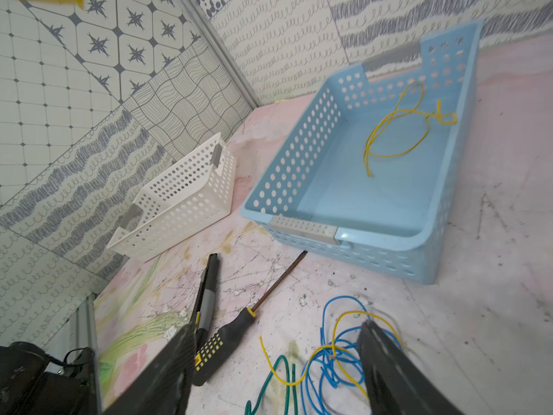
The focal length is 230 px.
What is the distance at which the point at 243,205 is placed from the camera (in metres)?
0.296

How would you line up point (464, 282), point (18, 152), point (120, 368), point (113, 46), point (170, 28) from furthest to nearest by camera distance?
point (170, 28), point (113, 46), point (18, 152), point (120, 368), point (464, 282)

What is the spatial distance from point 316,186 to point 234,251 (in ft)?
0.552

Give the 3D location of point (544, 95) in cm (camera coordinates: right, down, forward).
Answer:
(29.7, -11.6, 25.5)

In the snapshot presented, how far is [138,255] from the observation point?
0.527 meters

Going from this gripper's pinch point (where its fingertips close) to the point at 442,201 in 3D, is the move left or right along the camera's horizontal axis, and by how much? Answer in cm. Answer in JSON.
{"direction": "right", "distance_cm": 12.6}

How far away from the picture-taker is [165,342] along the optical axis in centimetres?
35.1

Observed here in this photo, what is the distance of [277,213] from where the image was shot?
1.099ft

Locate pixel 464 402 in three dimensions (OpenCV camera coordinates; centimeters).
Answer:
(12.6, 12.2, 15.9)

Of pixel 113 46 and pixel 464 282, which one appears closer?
pixel 464 282

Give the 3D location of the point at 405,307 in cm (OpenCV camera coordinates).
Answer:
(11.5, 8.3, 20.9)

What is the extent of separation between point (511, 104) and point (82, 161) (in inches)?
31.57

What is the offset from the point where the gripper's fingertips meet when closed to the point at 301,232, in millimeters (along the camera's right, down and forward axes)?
(23, -28, 121)

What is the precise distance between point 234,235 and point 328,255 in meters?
0.199

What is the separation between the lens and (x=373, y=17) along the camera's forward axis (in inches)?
17.11

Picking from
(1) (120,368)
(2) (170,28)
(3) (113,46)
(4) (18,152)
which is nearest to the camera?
(1) (120,368)

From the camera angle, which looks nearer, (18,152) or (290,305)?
(290,305)

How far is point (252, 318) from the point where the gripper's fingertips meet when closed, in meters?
0.200

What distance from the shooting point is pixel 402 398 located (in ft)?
0.217

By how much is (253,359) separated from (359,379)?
0.376 feet

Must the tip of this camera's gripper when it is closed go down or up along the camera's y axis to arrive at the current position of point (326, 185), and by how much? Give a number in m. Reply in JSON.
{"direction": "up", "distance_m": 0.081}

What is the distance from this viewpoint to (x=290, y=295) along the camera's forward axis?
28.1 centimetres

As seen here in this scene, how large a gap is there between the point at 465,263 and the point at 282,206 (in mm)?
213

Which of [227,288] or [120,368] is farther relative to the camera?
[120,368]

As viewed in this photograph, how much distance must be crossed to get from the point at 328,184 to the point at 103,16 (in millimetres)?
662

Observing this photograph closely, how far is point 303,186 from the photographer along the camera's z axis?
369 mm

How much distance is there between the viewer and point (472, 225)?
0.716 ft
